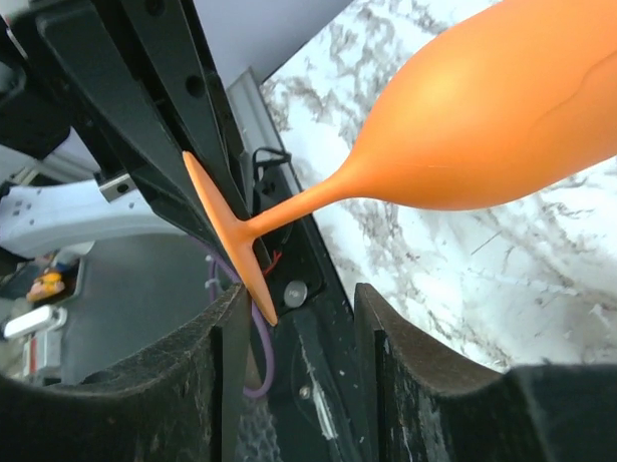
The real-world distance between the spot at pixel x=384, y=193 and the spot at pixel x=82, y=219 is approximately 35.2cm.
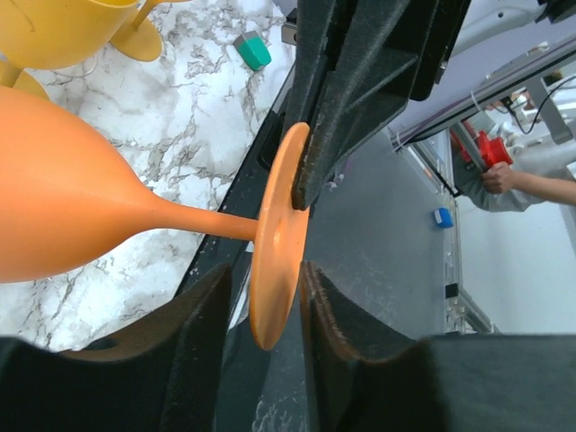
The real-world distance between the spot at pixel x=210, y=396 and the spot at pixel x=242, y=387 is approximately 28.3cm.
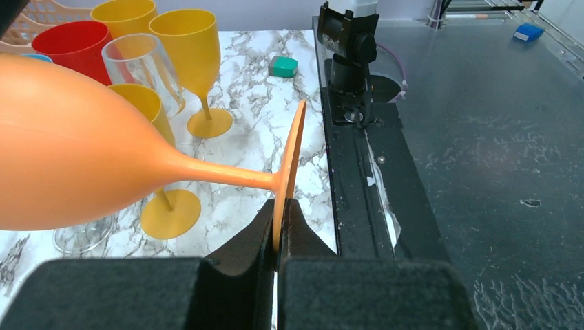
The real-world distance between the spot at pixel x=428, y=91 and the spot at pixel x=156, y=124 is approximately 48.8cm.
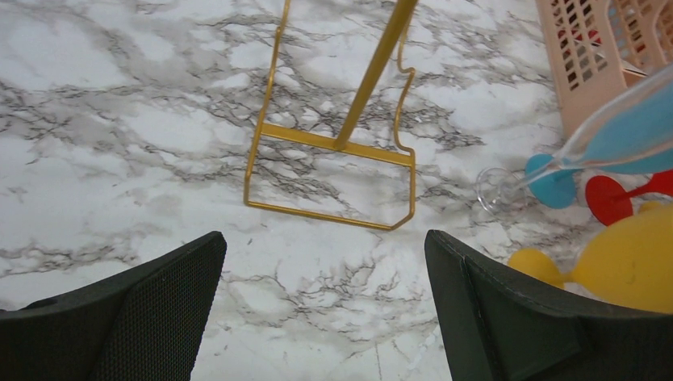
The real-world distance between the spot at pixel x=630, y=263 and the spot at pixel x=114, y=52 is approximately 49.0cm.
